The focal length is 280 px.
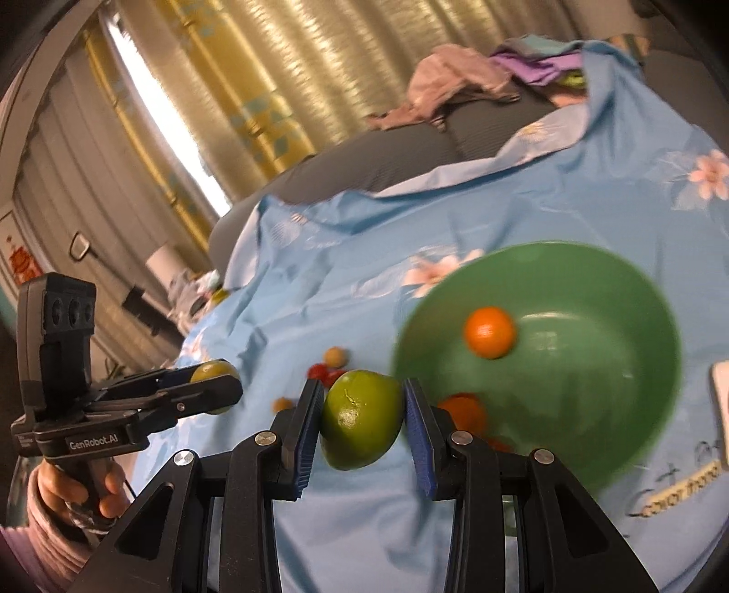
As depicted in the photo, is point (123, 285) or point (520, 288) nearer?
point (520, 288)

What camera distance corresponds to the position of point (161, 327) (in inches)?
48.63

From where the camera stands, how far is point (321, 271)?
52.1 cm

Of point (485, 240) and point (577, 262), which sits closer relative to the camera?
point (577, 262)

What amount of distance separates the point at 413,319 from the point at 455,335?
0.052 metres

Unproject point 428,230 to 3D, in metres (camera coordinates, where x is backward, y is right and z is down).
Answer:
(-0.463, 0.113, -0.143)

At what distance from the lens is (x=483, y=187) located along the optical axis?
490mm

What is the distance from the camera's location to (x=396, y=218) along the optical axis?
0.585 meters

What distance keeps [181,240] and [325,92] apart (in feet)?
3.221

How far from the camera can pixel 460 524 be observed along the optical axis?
0.155 ft

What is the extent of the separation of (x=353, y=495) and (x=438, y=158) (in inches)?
24.21

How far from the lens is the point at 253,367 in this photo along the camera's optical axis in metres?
0.412

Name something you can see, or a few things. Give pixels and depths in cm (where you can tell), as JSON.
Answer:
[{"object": "green lime", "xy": [361, 418], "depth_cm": 9.8}, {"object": "white card", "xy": [720, 402]}]

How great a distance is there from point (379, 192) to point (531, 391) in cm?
51.1

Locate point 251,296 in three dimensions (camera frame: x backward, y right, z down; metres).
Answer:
(-0.622, -0.261, -0.039)

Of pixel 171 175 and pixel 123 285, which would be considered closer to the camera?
pixel 171 175

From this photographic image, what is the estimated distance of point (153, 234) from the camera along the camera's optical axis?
1.122 metres

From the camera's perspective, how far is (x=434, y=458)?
7.1 cm
